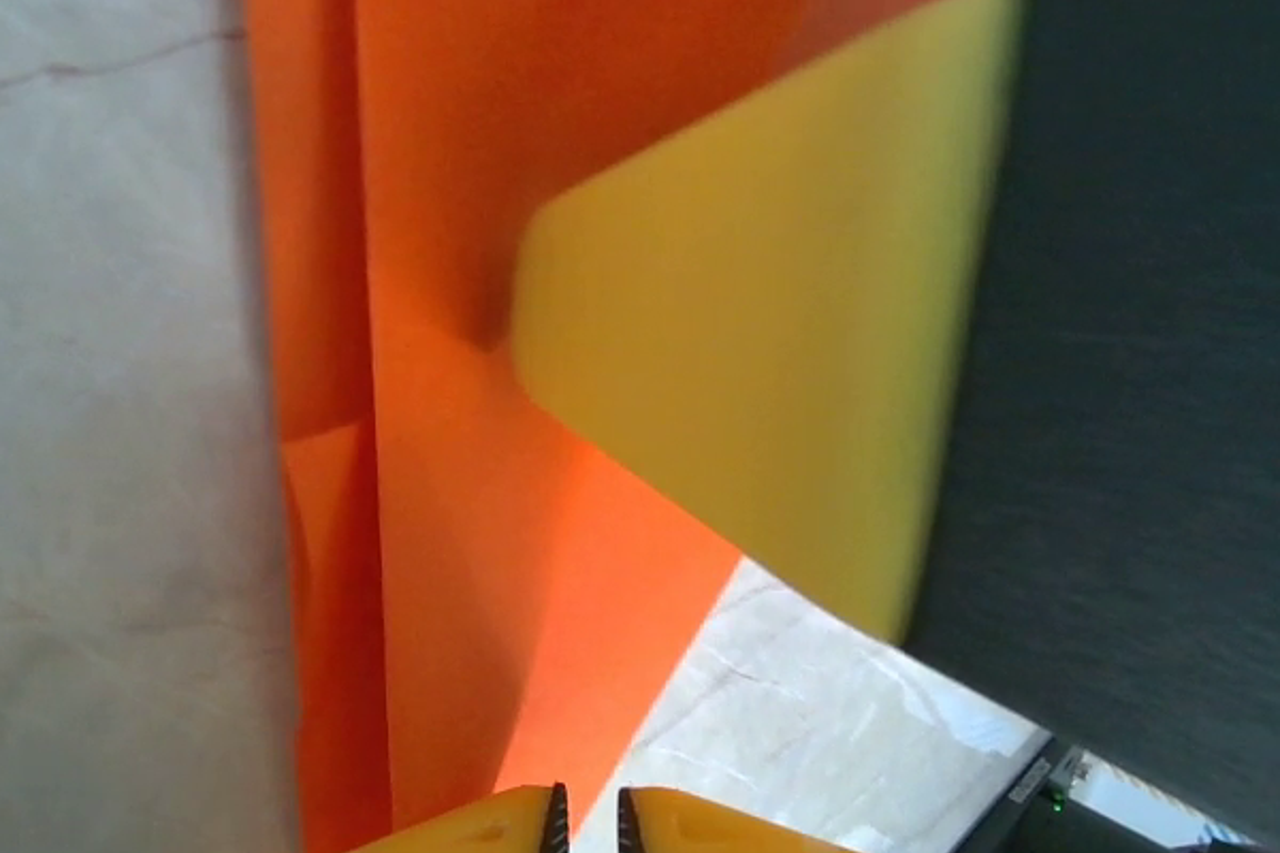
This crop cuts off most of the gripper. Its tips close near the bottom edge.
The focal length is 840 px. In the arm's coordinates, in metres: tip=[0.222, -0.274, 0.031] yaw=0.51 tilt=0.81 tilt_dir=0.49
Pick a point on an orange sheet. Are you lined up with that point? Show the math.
Orange sheet: pixel (500, 593)
Where the gripper would land if lowered straight down: (507, 767)
Error right in the image: about 0.000 m
Error up in the image: about 0.025 m
Image right, in the arm's axes = (cos(yaw), sin(yaw)) = (cos(0.51), sin(0.51)) = (0.873, 0.488)
Image up, in the arm's axes = (-sin(yaw), cos(yaw)) = (-0.488, 0.873)
Move = error right * image right + error up * image up = 0.000 * (0.873, 0.488) + 0.025 * (-0.488, 0.873) = (-0.012, 0.022) m
Goal = tip + move = (0.222, -0.274) + (-0.012, 0.022) = (0.210, -0.252) m
Length of the move = sqrt((-0.012)^2 + 0.022^2) = 0.025 m
Lined up (within 0.02 m)? 0.025 >= 0.02, so no
